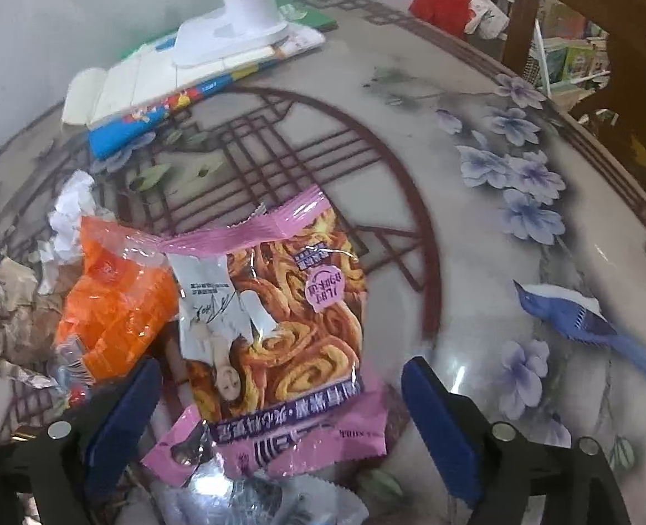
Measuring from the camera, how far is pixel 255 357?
5.10 inches

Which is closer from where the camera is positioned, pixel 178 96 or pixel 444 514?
pixel 444 514

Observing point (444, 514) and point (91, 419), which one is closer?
point (91, 419)

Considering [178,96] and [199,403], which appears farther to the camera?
[178,96]

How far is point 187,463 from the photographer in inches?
6.03

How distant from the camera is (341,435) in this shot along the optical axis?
148 millimetres

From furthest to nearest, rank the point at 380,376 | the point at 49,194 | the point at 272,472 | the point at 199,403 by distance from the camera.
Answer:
the point at 49,194, the point at 380,376, the point at 272,472, the point at 199,403

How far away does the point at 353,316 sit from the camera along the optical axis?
0.127 m

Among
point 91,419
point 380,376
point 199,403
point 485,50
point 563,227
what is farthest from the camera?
point 485,50

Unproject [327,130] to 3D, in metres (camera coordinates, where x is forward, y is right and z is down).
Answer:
(0.277, 0.006, -0.113)

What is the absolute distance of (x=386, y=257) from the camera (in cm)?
21.3

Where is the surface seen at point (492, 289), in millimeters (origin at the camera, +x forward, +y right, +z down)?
(197, 108, 16)

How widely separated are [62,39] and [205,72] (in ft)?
1.096

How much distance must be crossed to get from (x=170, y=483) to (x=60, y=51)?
0.622 meters

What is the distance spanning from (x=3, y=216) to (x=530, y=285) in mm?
540

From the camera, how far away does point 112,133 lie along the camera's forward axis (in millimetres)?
290

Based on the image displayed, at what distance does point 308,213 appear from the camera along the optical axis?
0.152 m

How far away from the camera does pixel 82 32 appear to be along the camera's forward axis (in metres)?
0.353

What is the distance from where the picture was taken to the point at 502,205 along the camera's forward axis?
0.227 meters

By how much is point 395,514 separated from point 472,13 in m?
0.906

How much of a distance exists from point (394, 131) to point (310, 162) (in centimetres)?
8.0

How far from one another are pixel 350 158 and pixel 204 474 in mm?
240

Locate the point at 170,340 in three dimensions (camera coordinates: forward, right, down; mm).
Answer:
(194, -94, 49)
